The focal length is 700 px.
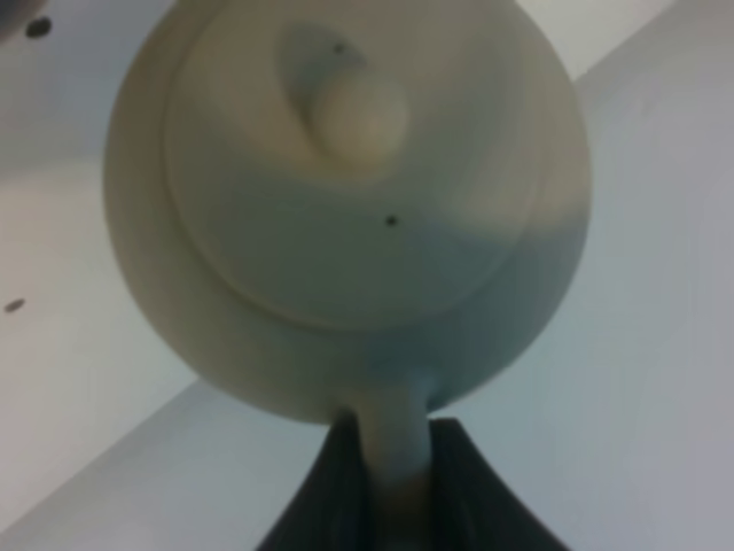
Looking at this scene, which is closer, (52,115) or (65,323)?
(52,115)

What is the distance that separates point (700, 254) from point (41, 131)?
412mm

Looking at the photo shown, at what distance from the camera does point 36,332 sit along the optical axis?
0.304 metres

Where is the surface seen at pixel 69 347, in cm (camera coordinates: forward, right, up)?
(33.0, -14.1, -3.3)

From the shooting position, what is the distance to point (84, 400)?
1.264 feet

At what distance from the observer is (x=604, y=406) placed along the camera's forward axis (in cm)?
46.3

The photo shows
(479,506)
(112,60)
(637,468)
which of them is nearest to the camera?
(479,506)

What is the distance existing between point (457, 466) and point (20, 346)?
0.869ft

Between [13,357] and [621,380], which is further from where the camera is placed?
[621,380]

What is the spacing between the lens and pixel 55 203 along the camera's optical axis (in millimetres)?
244

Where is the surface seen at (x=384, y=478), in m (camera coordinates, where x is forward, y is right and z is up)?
(0.101, 0.002, -0.029)

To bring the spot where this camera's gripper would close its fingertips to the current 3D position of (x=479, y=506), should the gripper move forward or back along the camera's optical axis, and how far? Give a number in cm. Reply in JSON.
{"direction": "back", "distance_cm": 3.3}

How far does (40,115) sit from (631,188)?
0.391 meters

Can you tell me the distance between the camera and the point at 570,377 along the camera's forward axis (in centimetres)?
46.8

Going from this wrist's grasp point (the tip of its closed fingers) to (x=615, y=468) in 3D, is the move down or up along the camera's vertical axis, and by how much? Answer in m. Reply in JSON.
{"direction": "down", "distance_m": 0.095}

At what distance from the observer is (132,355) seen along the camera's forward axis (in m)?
0.375

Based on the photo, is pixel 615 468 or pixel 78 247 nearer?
pixel 78 247

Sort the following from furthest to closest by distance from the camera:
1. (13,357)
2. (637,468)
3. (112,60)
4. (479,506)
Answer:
(637,468) → (13,357) → (112,60) → (479,506)

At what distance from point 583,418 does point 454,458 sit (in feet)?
1.284

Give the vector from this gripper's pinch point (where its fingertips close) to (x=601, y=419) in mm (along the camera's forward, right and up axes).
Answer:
(342, 150, -64)

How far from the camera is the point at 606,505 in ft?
1.493

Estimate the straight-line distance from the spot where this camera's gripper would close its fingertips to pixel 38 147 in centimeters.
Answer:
16.1

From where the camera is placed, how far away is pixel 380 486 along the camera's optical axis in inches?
3.96

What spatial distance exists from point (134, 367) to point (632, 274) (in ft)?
1.061

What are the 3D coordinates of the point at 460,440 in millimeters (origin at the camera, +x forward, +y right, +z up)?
(107, 14, -25)

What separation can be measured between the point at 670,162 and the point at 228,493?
0.368 metres

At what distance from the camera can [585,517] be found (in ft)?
1.494
